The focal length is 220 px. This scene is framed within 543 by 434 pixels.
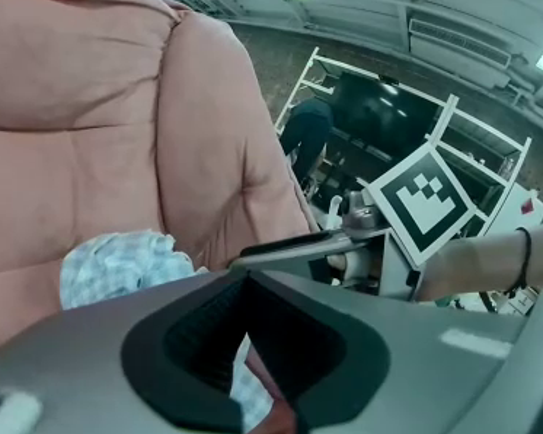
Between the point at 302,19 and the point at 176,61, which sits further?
the point at 302,19

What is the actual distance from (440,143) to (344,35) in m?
2.541

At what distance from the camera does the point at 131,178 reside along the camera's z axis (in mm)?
235

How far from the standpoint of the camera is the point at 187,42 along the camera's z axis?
9.84 inches

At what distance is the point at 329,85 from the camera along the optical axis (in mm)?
3206

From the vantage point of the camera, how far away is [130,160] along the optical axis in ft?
0.759

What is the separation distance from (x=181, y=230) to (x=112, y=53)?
0.799ft

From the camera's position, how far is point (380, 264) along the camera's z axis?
0.158 metres

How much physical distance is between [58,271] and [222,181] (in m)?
0.223

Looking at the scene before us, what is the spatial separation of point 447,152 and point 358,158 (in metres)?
1.111

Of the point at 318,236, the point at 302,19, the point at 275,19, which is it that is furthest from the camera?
the point at 275,19

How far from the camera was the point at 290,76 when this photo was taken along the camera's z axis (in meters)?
3.623

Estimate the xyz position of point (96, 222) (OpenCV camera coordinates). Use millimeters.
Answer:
(-190, 15, 202)

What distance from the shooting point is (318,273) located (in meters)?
0.162

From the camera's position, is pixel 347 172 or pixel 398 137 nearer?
pixel 398 137

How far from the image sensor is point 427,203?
0.139 m

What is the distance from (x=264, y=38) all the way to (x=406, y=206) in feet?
17.344

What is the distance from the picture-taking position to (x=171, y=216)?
283 mm

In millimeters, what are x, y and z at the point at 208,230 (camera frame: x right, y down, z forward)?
(-86, 21, 301)

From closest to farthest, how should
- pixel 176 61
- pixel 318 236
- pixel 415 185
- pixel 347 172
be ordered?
pixel 415 185
pixel 318 236
pixel 176 61
pixel 347 172

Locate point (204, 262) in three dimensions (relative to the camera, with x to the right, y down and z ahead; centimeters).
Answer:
(-9.3, 6.7, 30.6)

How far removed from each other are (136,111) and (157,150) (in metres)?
0.062

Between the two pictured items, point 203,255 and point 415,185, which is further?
point 203,255
